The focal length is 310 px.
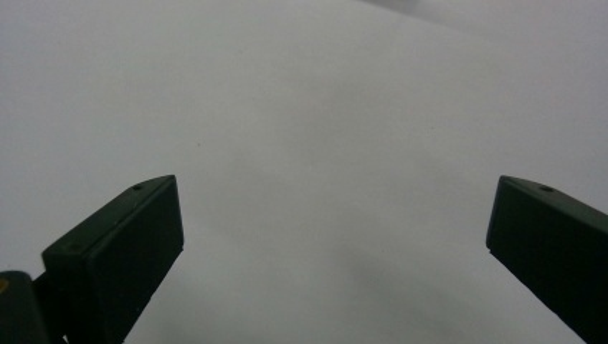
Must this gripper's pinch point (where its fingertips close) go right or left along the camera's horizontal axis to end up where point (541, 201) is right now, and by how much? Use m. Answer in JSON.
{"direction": "right", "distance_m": 0.049}

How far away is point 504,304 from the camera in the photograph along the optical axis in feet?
0.469

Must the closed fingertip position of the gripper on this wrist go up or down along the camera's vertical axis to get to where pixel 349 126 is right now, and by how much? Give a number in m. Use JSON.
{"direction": "up", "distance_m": 0.033}

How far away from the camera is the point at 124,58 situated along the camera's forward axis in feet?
0.735

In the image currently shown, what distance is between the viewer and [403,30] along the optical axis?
0.214 meters

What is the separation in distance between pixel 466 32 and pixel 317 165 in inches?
5.54

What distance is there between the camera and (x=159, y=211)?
80 mm

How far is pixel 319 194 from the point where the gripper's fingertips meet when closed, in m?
0.058

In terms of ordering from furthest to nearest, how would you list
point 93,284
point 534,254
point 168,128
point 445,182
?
point 168,128 → point 445,182 → point 534,254 → point 93,284

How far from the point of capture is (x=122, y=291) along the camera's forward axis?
6.5 centimetres

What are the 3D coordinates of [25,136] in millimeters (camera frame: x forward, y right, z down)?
(202, -181, -23)

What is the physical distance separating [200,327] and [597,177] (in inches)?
8.53

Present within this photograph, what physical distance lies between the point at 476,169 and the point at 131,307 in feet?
0.557

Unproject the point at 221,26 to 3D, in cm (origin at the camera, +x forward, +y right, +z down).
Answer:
(23.0, -6.1, -10.7)

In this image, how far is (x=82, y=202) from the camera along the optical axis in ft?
0.587

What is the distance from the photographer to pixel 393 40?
211 millimetres

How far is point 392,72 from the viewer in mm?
200

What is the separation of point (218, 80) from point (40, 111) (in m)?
0.123

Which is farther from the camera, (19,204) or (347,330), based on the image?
(19,204)

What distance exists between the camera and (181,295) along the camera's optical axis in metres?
0.154

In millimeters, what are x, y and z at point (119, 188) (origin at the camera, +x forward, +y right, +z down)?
(181, -107, 10)

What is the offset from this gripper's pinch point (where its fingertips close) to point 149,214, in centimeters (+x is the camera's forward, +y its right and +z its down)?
(-3.7, -4.6, 0.4)

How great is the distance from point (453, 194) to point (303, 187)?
80 mm

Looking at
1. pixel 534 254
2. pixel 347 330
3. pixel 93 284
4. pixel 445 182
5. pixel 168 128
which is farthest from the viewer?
pixel 168 128

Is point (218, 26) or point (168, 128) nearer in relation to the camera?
point (168, 128)

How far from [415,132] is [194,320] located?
0.154 meters

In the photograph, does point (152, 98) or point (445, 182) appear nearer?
point (445, 182)
